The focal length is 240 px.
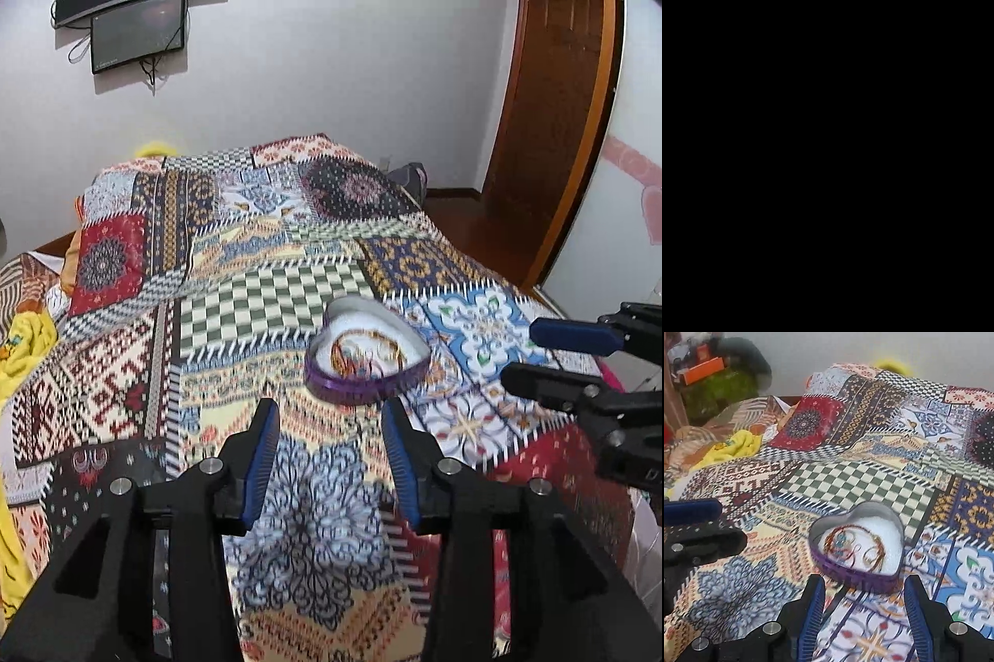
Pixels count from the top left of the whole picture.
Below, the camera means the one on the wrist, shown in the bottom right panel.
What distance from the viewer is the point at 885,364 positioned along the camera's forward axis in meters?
1.317

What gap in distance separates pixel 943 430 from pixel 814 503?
45.1cm

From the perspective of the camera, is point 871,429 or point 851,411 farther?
point 851,411

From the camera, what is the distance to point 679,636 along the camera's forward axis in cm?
20.1

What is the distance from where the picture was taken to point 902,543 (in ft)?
0.751

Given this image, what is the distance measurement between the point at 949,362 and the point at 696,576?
4.905ft

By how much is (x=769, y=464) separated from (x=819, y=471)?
0.098 meters

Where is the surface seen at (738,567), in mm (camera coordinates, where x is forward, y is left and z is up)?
(268, 110, -80)

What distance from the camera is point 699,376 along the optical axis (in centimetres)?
131.6

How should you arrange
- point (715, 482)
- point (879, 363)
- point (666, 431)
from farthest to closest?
1. point (879, 363)
2. point (666, 431)
3. point (715, 482)

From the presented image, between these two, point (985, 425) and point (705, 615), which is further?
point (985, 425)

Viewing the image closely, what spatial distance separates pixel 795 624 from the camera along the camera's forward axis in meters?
0.080

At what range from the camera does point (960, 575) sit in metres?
0.227

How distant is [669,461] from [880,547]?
3.197 feet

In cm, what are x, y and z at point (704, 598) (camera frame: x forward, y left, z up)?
(23.7, 14.8, -11.0)

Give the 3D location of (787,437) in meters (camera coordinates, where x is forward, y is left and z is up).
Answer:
(0.675, 0.119, 0.170)

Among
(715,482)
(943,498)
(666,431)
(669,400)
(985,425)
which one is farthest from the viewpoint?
(669,400)

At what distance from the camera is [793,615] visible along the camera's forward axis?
0.280ft

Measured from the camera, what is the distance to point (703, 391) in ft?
4.680

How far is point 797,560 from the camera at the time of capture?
25.7cm

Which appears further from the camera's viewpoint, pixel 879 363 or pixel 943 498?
pixel 879 363

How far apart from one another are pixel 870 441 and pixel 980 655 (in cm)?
54.9

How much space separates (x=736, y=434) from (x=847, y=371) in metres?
0.407
